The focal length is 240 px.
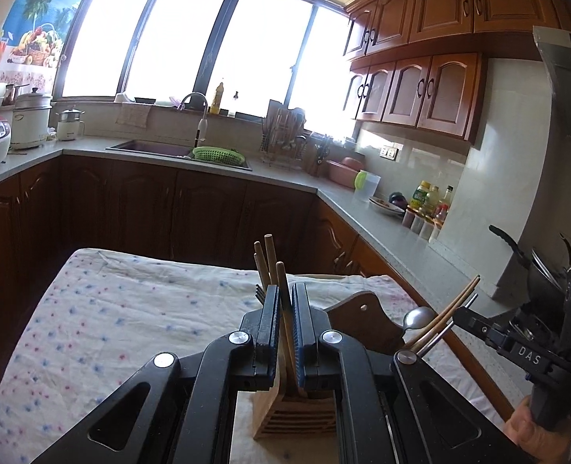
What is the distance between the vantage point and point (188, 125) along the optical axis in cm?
141.3

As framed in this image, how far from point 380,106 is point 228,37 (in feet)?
4.06

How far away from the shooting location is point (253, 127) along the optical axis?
1.55 m

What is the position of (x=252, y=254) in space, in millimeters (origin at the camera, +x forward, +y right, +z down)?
(1342, -183, 125)

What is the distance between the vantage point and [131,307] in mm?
312

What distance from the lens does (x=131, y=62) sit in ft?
4.08

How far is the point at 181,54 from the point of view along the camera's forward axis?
1.35m

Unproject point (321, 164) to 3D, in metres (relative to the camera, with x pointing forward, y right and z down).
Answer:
(1.601, 0.245, -0.457)

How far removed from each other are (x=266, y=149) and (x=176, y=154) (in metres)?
0.56

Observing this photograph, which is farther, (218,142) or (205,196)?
(218,142)

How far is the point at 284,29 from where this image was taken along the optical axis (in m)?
1.42

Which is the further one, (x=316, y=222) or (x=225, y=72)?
(x=225, y=72)

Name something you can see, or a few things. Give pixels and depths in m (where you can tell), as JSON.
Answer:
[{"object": "spoon", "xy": [419, 318], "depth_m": 0.223}, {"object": "fork", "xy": [259, 292]}, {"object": "dark wooden backboard", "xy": [364, 318], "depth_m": 0.208}, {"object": "light slatted wooden holder", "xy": [295, 412], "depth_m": 0.167}, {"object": "wooden chopstick", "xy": [282, 282], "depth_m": 0.127}, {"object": "white flowered cloth", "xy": [97, 325], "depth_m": 0.253}]

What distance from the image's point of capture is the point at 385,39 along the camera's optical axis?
0.97m

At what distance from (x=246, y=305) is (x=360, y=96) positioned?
154.9 cm

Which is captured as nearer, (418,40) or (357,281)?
(357,281)

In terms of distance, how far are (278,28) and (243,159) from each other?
4.004 ft

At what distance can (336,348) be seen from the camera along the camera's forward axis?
2.89 inches
